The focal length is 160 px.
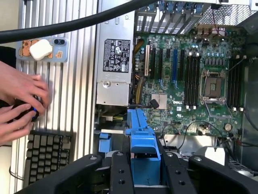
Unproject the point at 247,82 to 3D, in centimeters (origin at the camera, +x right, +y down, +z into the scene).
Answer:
(34.1, -4.8, 45.1)

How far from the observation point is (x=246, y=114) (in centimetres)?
44.7

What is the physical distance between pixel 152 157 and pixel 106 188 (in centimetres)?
3.7

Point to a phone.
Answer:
(59, 52)

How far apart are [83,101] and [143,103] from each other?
17.9 cm

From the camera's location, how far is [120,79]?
1.016 ft

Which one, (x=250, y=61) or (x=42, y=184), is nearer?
(x=42, y=184)

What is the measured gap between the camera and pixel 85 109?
47.8 centimetres

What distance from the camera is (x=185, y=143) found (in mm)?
473

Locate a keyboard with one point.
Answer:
[48,155]

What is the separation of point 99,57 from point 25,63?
1.014 feet

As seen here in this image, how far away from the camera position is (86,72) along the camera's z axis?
478 millimetres

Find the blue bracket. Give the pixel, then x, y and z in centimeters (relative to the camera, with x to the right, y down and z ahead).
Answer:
[142,141], at (1.0, 3.1, 11.4)

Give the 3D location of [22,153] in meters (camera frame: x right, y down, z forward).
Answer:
(-0.328, 0.167, 0.481)

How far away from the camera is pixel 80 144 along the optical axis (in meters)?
0.478

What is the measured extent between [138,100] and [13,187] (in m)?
0.471

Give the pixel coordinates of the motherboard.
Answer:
(189, 77)

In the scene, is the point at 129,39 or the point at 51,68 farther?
the point at 51,68

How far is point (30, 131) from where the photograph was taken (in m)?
0.453

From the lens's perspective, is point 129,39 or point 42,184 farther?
point 129,39

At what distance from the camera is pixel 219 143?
18.80 inches
